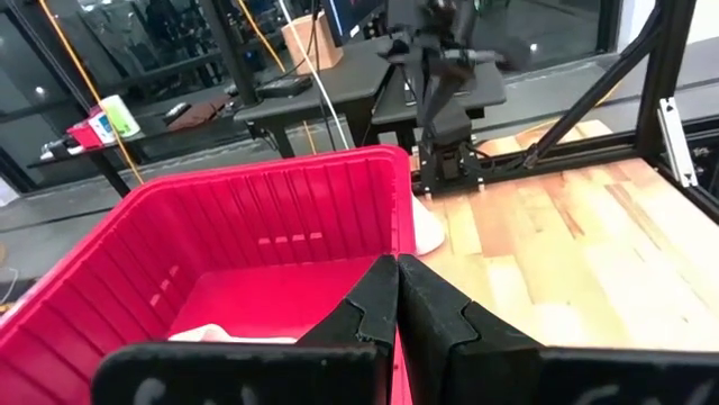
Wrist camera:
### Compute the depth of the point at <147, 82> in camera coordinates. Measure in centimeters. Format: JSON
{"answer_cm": 376}

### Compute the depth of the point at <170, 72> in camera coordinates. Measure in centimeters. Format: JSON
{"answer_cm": 368}

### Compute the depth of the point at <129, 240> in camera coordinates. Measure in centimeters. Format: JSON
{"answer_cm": 55}

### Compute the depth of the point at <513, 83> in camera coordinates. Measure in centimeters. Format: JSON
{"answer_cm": 329}

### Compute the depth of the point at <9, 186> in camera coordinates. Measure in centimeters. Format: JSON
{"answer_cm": 425}

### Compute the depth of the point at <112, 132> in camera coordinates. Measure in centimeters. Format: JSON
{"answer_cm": 217}

